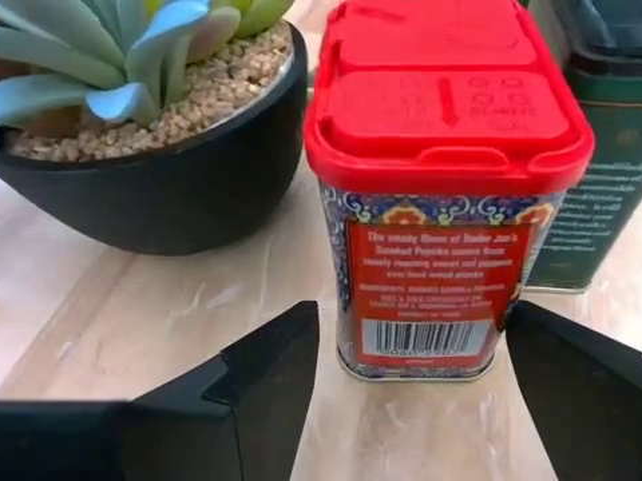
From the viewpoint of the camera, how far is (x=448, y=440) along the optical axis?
0.115 meters

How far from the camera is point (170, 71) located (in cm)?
10.7

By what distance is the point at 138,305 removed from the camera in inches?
6.07

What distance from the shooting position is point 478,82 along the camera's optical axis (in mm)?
74

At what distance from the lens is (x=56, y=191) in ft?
0.378

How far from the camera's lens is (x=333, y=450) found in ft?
0.382

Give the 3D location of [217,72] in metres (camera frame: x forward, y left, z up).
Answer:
(0.124, 0.028, 0.047)

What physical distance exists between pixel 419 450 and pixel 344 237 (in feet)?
0.231

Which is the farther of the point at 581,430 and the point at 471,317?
the point at 471,317

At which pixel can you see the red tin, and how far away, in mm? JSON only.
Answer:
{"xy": [444, 187], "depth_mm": 69}

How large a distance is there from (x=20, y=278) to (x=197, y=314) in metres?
0.070

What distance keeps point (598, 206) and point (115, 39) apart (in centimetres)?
12.5

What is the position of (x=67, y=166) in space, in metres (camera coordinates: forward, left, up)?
(0.110, 0.061, 0.018)

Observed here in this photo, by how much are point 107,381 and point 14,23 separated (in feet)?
0.318

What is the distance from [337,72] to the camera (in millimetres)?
81

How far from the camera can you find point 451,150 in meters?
0.066

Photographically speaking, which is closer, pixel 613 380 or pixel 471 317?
pixel 613 380
